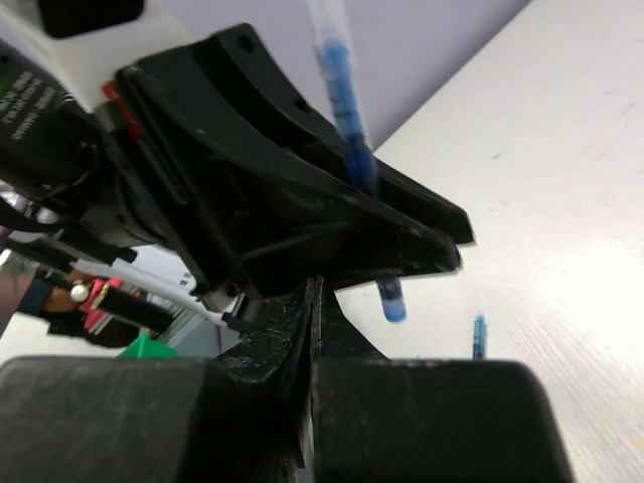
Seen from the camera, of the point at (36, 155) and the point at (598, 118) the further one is the point at (598, 118).
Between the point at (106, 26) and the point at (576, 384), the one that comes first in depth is the point at (106, 26).
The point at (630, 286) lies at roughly 0.343 m from the camera.
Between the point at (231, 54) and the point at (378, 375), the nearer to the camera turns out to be the point at (378, 375).
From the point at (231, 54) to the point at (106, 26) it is 0.045 m.
